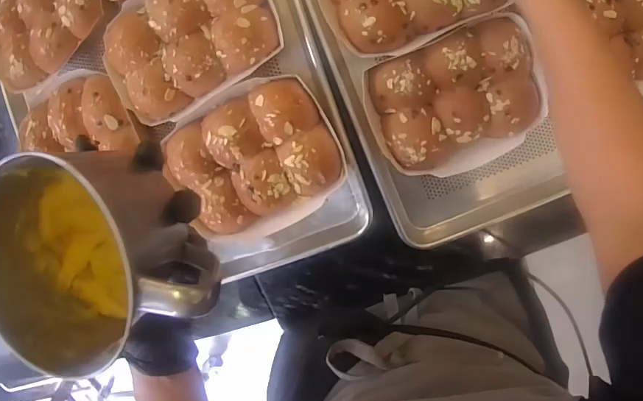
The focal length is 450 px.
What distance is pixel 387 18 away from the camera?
0.392m

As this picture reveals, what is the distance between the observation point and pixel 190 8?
0.395 meters

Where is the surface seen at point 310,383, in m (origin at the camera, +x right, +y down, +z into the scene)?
(-0.019, 0.194, 0.456)

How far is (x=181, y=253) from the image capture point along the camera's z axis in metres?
0.276

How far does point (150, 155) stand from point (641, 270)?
34.1cm

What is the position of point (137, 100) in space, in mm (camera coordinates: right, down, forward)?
(-194, -98, 431)

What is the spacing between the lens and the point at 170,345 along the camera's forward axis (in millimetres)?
334

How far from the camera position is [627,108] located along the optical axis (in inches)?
10.33

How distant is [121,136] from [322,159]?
22.3 centimetres

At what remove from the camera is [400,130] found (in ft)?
1.424

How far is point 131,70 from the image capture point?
16.66 inches

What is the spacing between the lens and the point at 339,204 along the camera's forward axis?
20.04 inches

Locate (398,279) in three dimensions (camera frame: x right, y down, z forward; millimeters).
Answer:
(92, 98, 544)

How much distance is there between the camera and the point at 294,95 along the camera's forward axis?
425 millimetres
